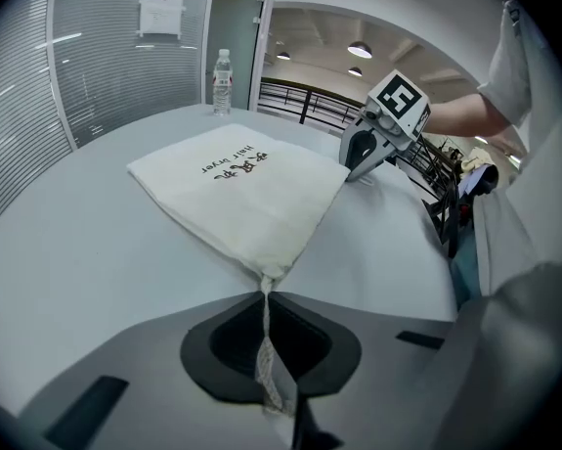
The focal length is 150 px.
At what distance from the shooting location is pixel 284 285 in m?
0.124

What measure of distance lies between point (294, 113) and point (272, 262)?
247.5cm

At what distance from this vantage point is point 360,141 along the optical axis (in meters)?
0.245

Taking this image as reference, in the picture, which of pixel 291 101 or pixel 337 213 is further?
pixel 291 101

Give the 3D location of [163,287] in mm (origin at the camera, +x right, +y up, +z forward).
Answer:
(-93, -51, 93)

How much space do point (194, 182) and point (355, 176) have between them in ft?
0.866

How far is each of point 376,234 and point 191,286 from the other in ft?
0.762

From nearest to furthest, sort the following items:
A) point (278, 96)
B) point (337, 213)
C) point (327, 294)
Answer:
1. point (327, 294)
2. point (337, 213)
3. point (278, 96)

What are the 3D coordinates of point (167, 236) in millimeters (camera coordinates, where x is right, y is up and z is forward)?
(-110, -12, 120)

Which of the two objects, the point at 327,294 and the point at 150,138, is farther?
the point at 150,138

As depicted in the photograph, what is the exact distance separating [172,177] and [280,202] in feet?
0.500

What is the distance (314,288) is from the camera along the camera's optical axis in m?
0.127

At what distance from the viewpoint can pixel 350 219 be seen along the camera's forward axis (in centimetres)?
20.0

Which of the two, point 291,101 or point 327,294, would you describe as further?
point 291,101

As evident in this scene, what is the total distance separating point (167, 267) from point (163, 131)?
0.389 m

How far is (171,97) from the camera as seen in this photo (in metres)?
0.714

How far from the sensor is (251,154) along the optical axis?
237mm

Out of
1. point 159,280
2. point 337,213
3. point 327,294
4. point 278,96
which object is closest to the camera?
point 159,280

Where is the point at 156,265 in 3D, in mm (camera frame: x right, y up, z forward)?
(-107, -37, 101)

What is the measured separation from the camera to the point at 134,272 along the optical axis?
8.9cm

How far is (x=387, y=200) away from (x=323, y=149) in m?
0.206

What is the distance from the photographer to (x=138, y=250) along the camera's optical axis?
0.101 m

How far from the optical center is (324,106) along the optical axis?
1790mm
